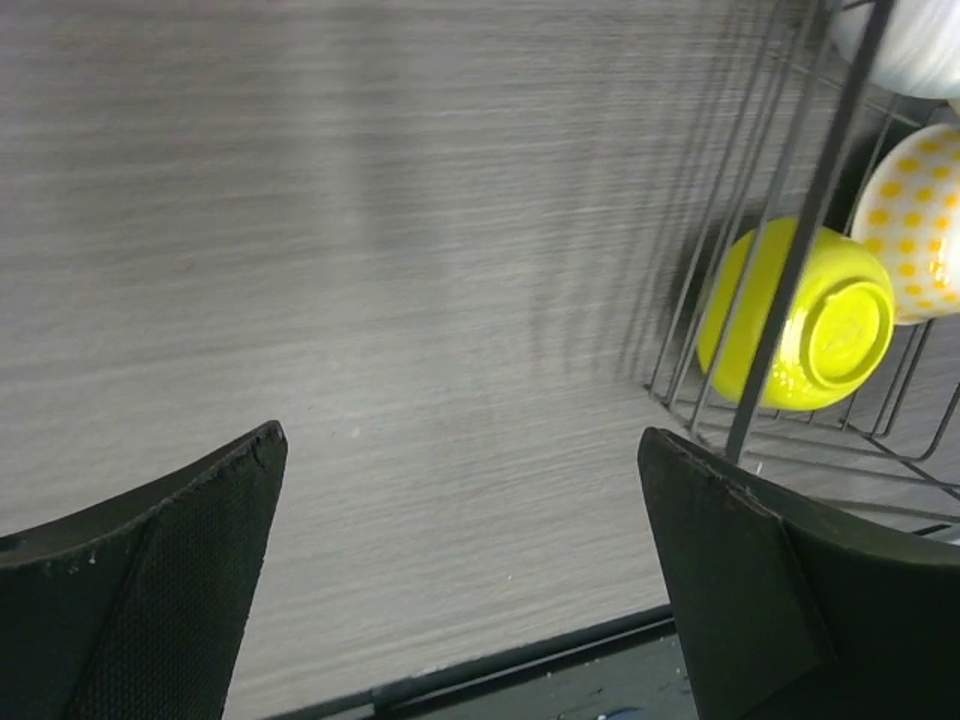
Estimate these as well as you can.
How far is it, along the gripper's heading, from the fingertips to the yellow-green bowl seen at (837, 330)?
Around 12.3 cm.
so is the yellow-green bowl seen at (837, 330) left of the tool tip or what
No.
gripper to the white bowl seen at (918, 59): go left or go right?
Right.
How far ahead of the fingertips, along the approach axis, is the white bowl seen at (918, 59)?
Around 19.8 cm.
